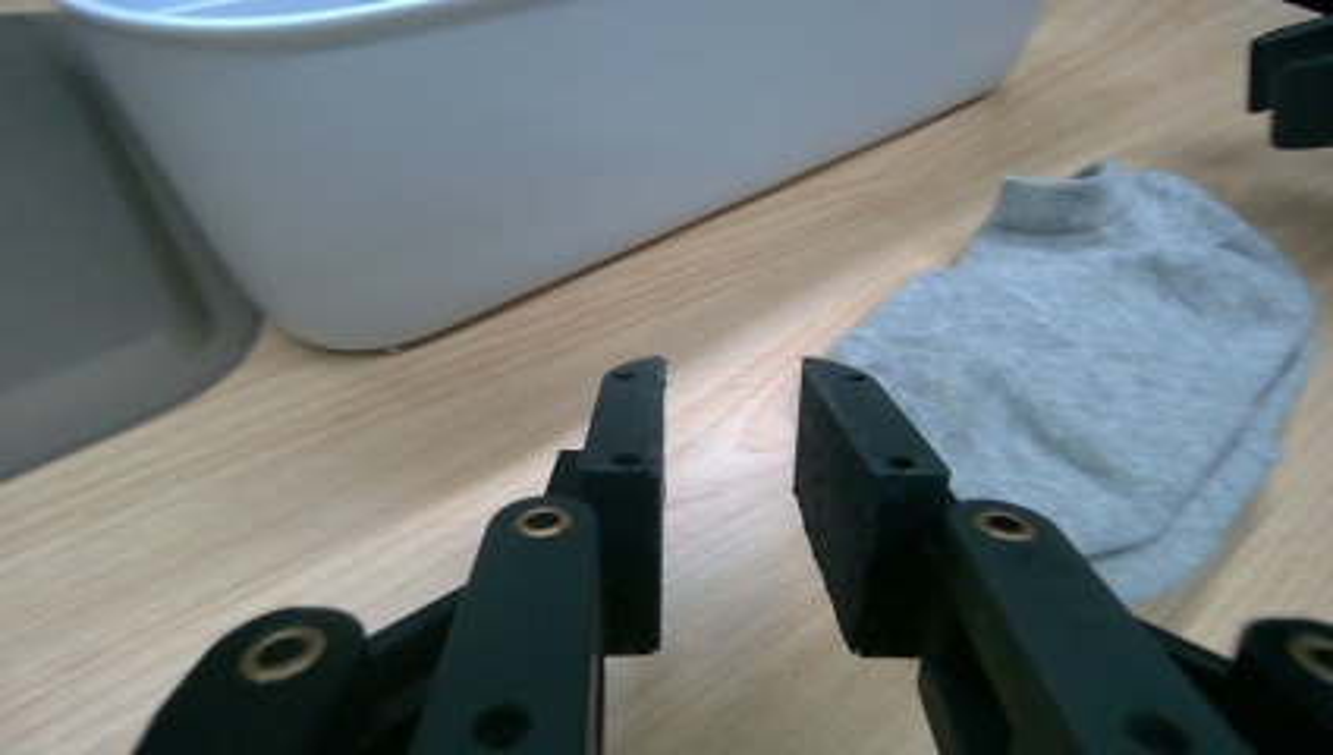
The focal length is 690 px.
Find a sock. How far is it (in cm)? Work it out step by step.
Position in the image: (1101, 363)
Edges: (981, 227), (1244, 506)
Apparent span = sqrt((1244 - 981)^2 + (506 - 227)^2) = 383 px
True span: about 9.2 cm
Depth = focal length * true span / apparent span = 690 * 9.2 / 383 = 16.6 cm
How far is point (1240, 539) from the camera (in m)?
0.15
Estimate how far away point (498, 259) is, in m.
0.16
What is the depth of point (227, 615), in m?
0.12
